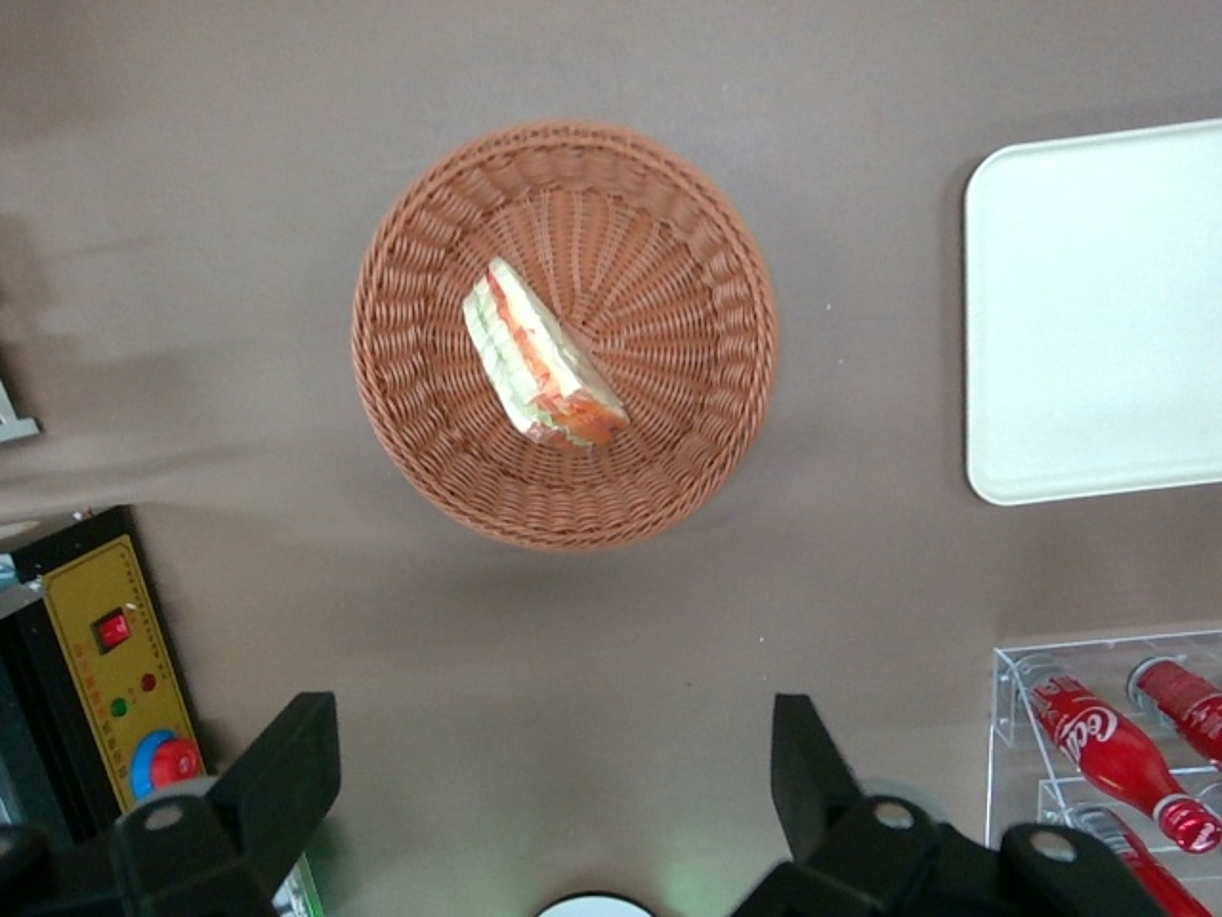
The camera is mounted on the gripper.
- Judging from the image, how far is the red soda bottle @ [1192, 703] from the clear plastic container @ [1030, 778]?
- As the crow flies, the red soda bottle @ [1192, 703] to the clear plastic container @ [1030, 778] is 149 mm.
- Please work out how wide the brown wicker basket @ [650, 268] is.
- The physical width of the brown wicker basket @ [650, 268] comes out to 291 mm.
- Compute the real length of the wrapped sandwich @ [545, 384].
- The maximum extent of the wrapped sandwich @ [545, 384] is roughly 138 mm.
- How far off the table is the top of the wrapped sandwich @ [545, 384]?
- The top of the wrapped sandwich @ [545, 384] is 129 mm above the table.
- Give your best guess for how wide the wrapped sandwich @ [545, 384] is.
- For the wrapped sandwich @ [545, 384], the width is 54 mm.
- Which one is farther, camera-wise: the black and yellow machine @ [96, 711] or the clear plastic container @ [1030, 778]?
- Between the black and yellow machine @ [96, 711] and the clear plastic container @ [1030, 778], the object deeper in the scene is the clear plastic container.
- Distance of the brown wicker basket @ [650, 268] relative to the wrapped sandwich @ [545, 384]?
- A string stretched from the wrapped sandwich @ [545, 384] to the brown wicker basket @ [650, 268] would measure 147 mm.
